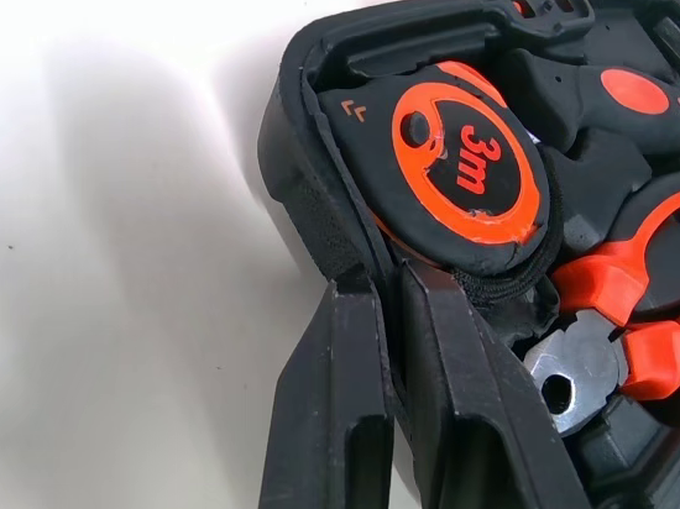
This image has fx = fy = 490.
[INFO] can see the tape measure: YES
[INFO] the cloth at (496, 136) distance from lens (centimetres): Cloth not visible
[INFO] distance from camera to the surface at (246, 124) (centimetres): 13
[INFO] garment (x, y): Not in the image
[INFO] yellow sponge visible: NO
